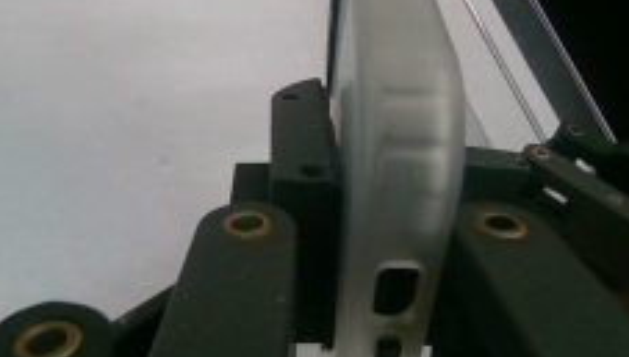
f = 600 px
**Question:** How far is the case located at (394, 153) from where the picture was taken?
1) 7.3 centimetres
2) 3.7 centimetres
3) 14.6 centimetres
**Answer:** 1)

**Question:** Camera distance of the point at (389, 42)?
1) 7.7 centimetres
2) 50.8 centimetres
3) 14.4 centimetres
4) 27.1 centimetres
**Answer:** 1)

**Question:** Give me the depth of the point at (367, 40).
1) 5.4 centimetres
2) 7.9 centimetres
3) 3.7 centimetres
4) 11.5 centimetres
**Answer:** 2)

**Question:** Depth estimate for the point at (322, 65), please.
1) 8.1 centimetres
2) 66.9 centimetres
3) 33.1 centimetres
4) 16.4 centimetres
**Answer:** 3)

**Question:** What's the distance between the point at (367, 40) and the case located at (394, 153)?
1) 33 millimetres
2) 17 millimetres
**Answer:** 2)

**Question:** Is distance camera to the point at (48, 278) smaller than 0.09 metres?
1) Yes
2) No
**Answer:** 2)

